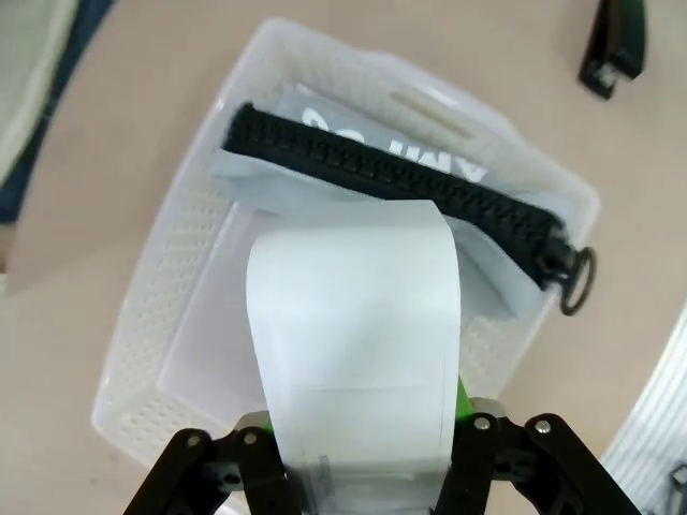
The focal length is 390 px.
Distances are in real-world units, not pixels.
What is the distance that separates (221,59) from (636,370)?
0.430 m

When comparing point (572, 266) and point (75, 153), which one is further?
point (75, 153)

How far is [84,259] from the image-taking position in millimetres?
280

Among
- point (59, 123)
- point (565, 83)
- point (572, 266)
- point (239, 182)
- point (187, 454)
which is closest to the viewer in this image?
point (187, 454)

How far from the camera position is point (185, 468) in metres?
0.085

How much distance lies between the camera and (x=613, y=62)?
20.3cm

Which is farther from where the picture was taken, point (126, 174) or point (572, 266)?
point (126, 174)

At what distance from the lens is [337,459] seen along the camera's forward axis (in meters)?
0.095

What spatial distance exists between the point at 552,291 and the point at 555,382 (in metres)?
0.137

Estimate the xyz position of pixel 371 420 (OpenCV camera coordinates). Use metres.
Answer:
(0.007, 0.039, 0.090)

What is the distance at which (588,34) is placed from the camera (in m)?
0.241

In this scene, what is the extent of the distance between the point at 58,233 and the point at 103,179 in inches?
2.75

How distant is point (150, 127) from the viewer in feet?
0.879

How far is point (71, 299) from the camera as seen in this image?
0.932 feet

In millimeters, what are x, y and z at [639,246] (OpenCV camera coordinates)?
(243, -14, 254)

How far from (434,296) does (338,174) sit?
9.9cm

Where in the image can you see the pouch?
(397, 193)

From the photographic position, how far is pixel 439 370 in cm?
8.6
